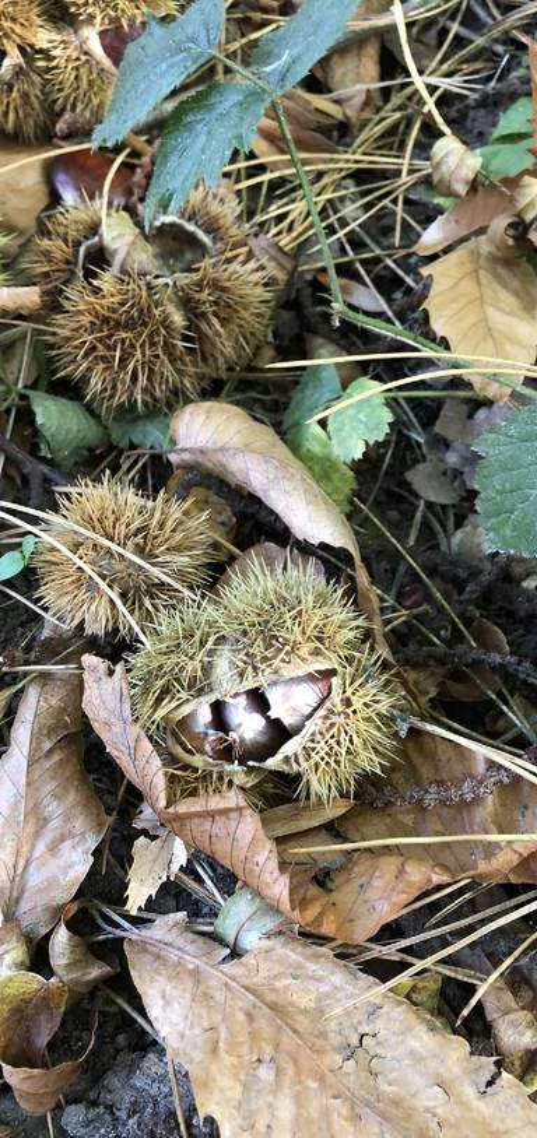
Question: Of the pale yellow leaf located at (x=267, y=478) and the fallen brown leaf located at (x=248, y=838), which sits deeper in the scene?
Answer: the pale yellow leaf

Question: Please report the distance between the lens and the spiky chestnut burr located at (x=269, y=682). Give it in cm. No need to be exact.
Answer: around 34 centimetres

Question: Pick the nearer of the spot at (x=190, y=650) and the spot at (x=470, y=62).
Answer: the spot at (x=190, y=650)

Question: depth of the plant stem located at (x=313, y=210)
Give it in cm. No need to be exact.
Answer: around 38 centimetres

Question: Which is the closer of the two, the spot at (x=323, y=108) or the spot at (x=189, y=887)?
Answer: the spot at (x=189, y=887)

